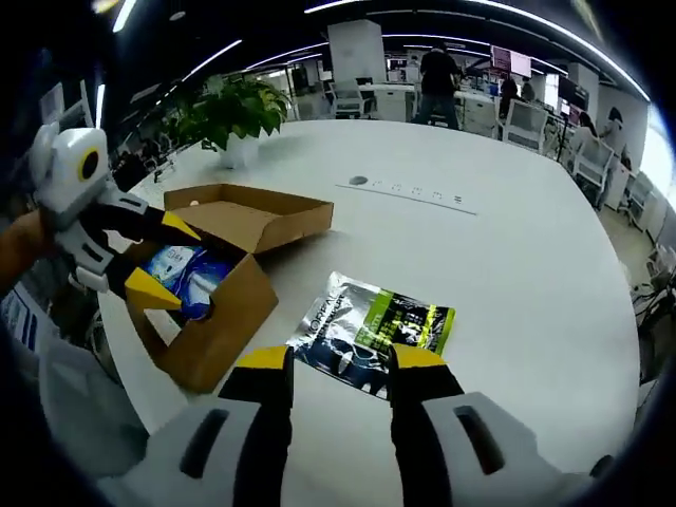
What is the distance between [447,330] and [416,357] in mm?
157

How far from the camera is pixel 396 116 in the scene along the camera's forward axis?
2.535 metres

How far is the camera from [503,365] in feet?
0.547

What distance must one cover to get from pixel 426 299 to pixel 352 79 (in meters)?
5.687

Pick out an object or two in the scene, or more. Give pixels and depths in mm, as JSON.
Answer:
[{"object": "white table", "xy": [507, 243], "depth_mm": 286}, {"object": "shoe box", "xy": [217, 317], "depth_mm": 185}, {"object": "foil pouch", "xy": [375, 330], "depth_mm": 227}, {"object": "blue-and-white packet", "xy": [190, 277], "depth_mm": 250}]

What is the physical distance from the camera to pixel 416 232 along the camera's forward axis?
33.0cm

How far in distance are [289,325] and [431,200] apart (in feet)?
1.073

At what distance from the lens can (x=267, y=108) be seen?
0.556 m

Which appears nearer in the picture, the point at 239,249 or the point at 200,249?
the point at 239,249

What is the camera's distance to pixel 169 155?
95.9cm

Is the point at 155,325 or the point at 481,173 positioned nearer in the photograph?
the point at 155,325

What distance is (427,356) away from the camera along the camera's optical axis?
3.20 inches

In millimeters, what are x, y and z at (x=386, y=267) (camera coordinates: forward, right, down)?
(291, 63, 24)

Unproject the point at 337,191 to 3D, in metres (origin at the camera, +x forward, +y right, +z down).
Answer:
(0.445, -0.003, -0.118)

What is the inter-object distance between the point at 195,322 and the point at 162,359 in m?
0.052

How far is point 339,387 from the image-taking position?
190 mm

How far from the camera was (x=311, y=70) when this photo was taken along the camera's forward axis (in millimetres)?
4328

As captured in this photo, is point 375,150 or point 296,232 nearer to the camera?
point 296,232
